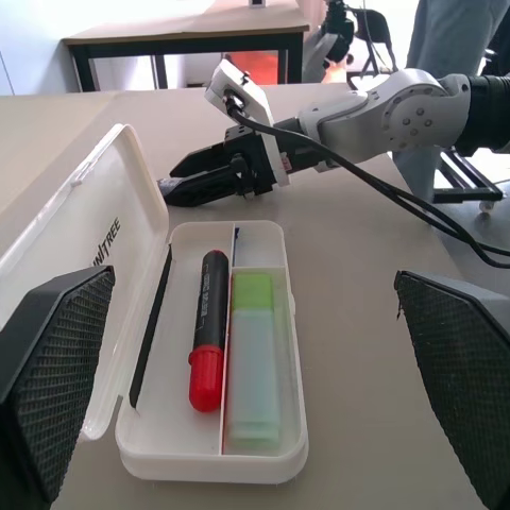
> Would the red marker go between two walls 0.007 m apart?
No
